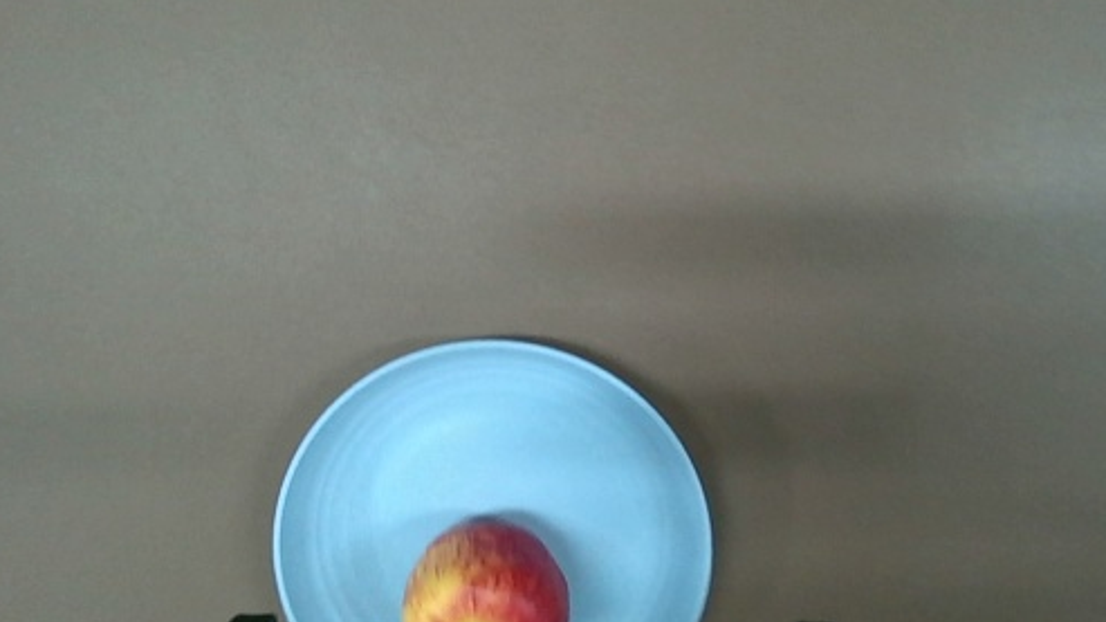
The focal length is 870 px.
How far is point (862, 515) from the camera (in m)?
0.422
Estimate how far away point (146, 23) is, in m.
0.384
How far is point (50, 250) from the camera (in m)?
0.399
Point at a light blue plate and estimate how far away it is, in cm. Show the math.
Position in the image: (519, 430)
Edge pixels: (274, 549), (710, 549)
Apparent size = 710 − 274 = 436 px
True size ≈ 20.0 cm
Depth = focal length × true size / apparent size = 870 × 20.0 / 436 = 39.9 cm
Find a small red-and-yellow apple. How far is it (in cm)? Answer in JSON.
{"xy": [487, 598], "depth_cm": 36.0}
